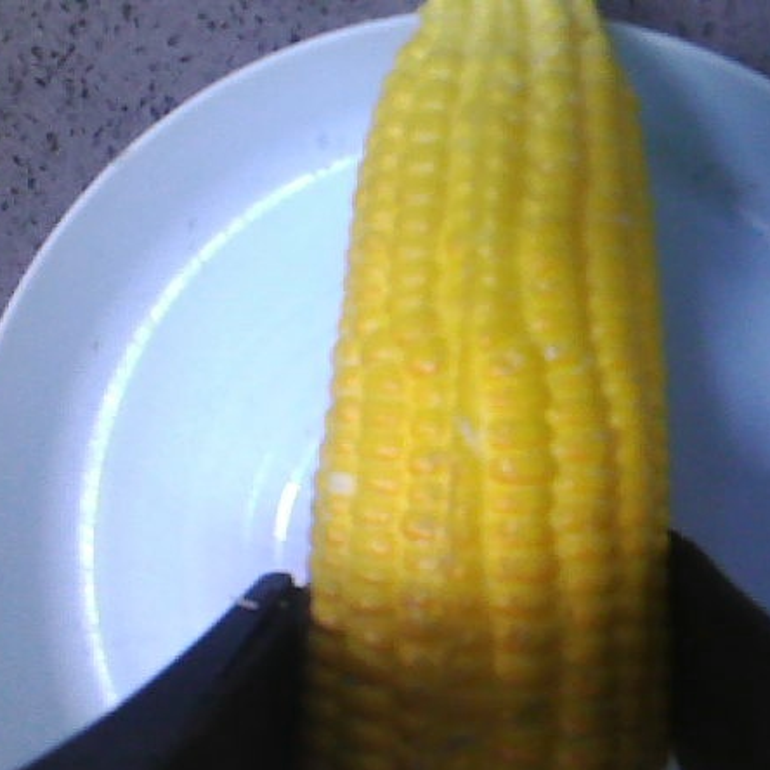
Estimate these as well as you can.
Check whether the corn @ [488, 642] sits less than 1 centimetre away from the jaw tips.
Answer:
Nope.
